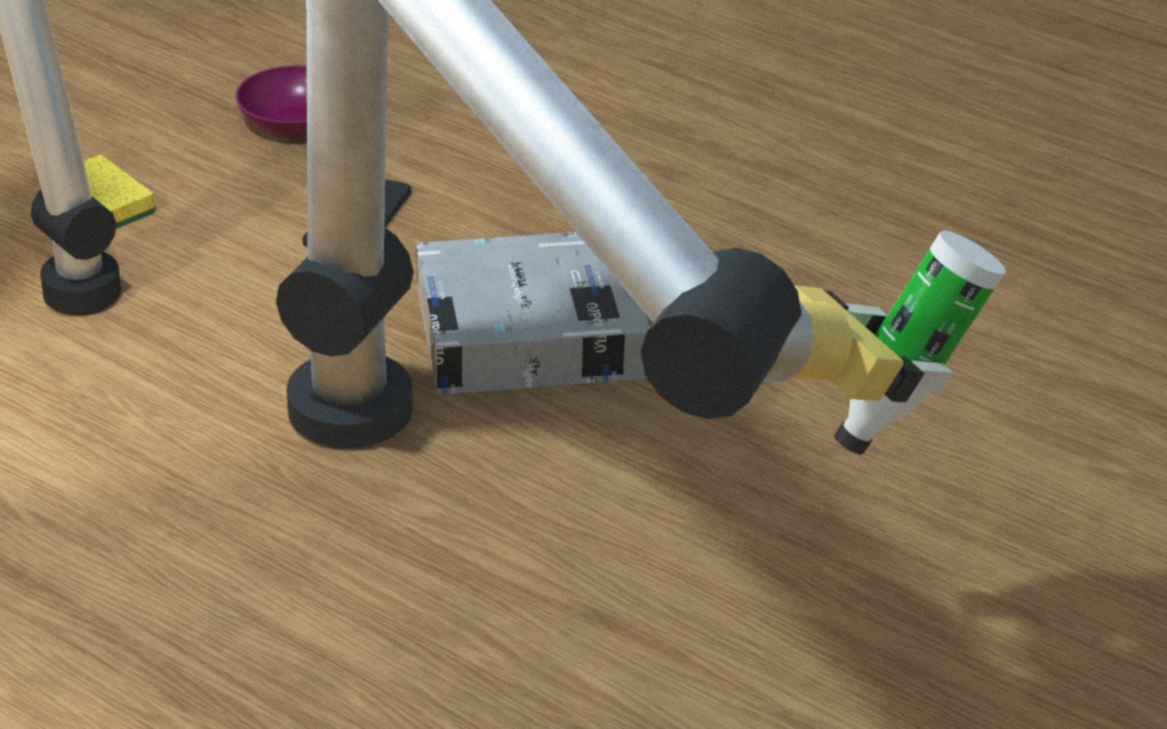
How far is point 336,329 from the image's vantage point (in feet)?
7.346

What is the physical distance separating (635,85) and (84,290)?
29.62 inches

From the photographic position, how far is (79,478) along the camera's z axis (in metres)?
2.269

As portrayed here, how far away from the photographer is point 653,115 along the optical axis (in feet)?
9.298

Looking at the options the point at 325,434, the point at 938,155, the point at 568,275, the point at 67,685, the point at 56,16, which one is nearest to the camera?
the point at 67,685

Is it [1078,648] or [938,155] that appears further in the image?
[938,155]

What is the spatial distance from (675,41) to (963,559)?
98.8 cm

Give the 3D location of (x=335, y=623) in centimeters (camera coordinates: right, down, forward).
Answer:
(-21.5, 22.5, 211.7)

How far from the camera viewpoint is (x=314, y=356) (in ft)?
7.542

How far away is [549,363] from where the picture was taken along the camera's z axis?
2.385 meters

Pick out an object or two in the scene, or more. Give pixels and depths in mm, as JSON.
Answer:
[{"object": "bottle", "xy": [926, 324], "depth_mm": 2005}]

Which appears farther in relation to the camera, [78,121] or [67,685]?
[78,121]

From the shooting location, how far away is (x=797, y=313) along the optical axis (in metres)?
1.862

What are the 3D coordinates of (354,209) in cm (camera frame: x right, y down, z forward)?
(-20.5, -13.9, 218.3)

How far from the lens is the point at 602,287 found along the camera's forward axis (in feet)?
8.013

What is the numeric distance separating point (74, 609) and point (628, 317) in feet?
2.024

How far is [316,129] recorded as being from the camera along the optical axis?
7.026 feet

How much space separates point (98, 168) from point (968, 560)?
1.062 metres
